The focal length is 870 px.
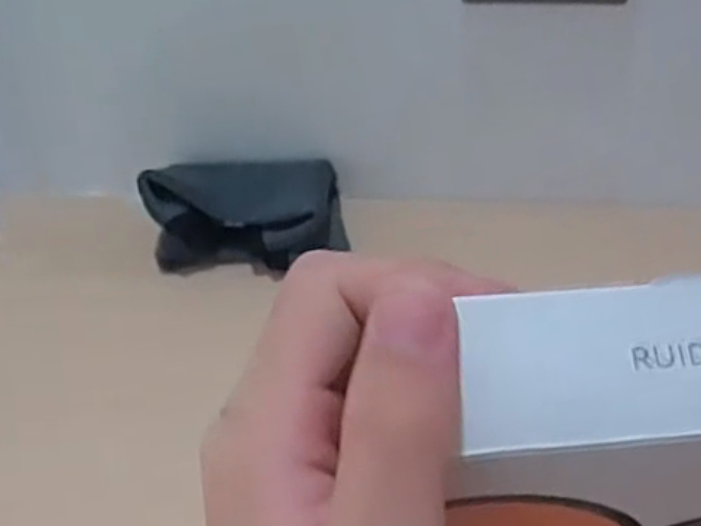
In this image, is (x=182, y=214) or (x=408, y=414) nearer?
(x=408, y=414)

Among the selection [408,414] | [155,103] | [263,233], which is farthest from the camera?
[155,103]

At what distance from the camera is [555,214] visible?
1.763ft

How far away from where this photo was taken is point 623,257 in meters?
0.520

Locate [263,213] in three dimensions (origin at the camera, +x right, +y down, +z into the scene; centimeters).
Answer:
(-4.8, -2.8, 49.7)

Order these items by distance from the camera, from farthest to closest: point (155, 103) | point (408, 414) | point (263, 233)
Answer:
point (155, 103) > point (263, 233) > point (408, 414)

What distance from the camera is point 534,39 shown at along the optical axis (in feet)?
1.711

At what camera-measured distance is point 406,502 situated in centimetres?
15.6

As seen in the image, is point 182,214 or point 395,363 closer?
point 395,363

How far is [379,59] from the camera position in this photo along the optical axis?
0.550 meters

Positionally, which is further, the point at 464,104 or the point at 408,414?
the point at 464,104

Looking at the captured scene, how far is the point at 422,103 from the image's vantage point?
55.2 cm

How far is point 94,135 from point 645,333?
44.8 centimetres

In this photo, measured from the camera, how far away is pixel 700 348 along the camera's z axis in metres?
0.178

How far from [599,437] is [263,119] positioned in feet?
1.394

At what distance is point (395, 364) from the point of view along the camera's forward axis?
6.28 inches

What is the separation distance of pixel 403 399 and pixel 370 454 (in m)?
0.012

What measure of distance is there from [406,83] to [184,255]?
0.175m

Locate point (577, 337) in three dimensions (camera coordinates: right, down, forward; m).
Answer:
(0.047, 0.015, 0.178)

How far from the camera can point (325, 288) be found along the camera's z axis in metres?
0.187

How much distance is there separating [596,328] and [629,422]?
20 millimetres

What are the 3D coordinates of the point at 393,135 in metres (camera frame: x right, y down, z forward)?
(0.028, -0.081, 0.559)

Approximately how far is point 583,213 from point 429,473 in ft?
1.309
